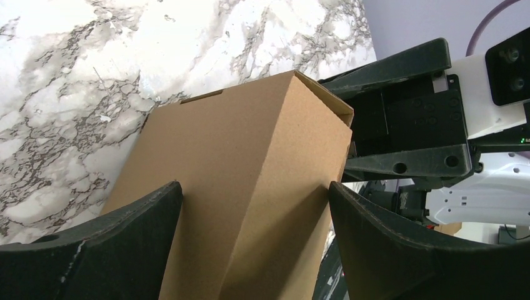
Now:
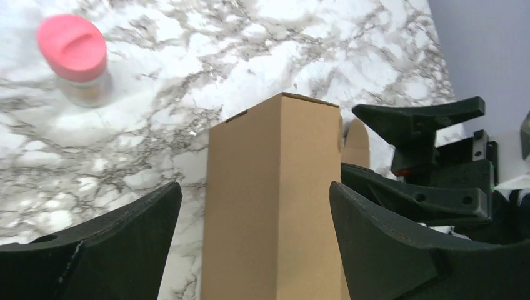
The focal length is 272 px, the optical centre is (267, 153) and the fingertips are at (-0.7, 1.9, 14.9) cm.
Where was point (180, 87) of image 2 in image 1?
[65, 49]
